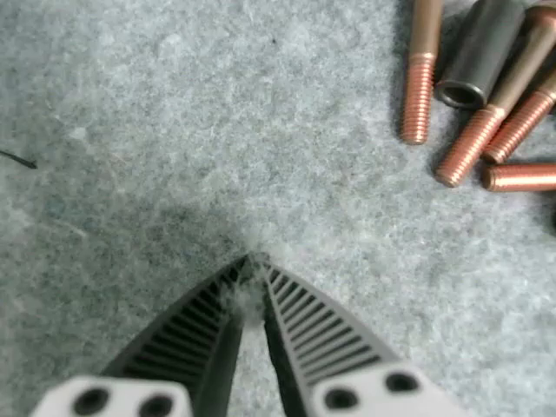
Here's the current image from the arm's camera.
Question: What depth would a depth sensor at the camera report for the sleeve near <480, 53>?
[A] 123 millimeters [B] 215 millimeters
Answer: A

Question: Find out if pixel <19, 305> is farther than 300 millimeters from the camera
[A] Yes [B] No
Answer: B

Question: Guess how far pixel <507, 344> is from the lens.
[A] 130 millimeters [B] 413 millimeters [C] 232 millimeters [D] 737 millimeters
Answer: A

Question: Pixel <412, 395>: more than 50 millimeters from the lens or not?
[A] Yes [B] No
Answer: A

Question: i need the depth for pixel <200, 98>
[A] 133 millimeters [B] 62 millimeters
Answer: A

